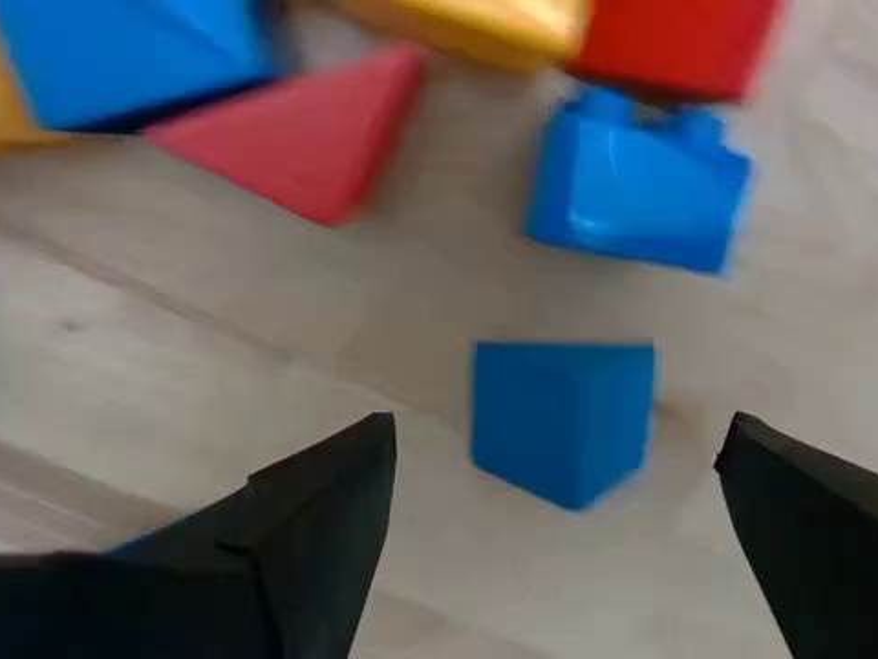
<question>How far must the end effector travel sideways and vertically to aim directly at the red wedge?</question>
<answer>1.7 in left, 2.1 in up</answer>
<question>the depth at the red wedge?</question>
<answer>3.7 in</answer>
<question>How far ahead, along the approach direction, is the small blue block from the gripper fingers?</question>
<answer>0.7 in</answer>
